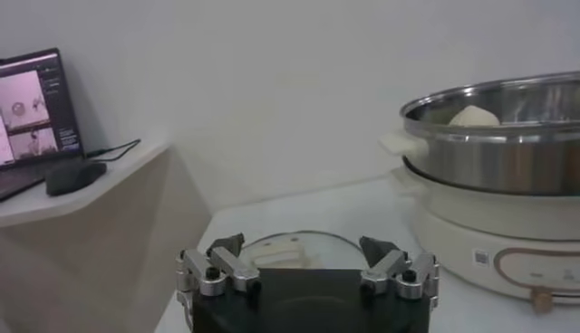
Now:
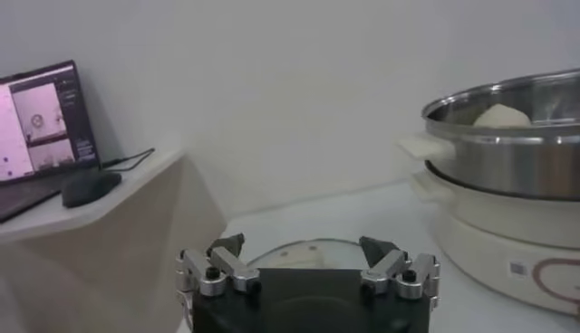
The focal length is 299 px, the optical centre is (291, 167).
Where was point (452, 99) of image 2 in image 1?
[429, 99]
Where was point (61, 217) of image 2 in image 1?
[44, 205]
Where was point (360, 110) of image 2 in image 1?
[344, 108]
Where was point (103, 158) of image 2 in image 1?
[87, 148]
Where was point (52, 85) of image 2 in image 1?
[34, 73]
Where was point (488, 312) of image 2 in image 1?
[454, 298]
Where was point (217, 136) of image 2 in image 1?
[203, 129]
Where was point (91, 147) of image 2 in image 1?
[74, 137]
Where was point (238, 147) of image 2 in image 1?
[224, 141]
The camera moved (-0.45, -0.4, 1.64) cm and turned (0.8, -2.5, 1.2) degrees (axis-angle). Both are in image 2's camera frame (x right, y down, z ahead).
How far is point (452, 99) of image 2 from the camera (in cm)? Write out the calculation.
In image 1: (429, 99)
Lens distortion: small
Without the rotation = (429, 99) rotated by (-0.8, 2.5, -1.2) degrees = (443, 99)
Parallax in x = 443 - 452 = -9 px, too small to triangulate
Depth ≈ 46.7 cm
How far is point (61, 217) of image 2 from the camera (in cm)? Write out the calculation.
In image 1: (44, 205)
Lens distortion: small
Without the rotation = (44, 205) rotated by (-0.8, 2.5, -1.2) degrees = (66, 213)
Parallax in x = 66 - 61 = 5 px, too small to triangulate
Depth ≈ 42.4 cm
